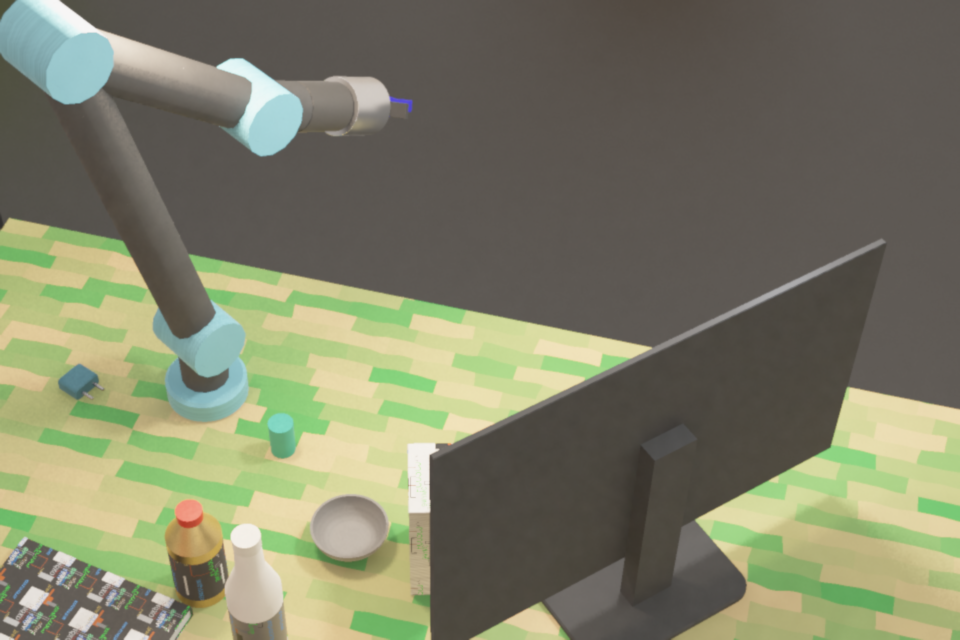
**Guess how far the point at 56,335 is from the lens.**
2.19 m.

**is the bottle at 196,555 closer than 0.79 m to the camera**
No.

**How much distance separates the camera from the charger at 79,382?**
2.10 m.

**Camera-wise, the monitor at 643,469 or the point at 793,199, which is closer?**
The monitor at 643,469.

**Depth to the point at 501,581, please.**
1.75 m.

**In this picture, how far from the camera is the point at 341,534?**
1.97 m.

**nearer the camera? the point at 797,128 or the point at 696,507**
The point at 696,507.

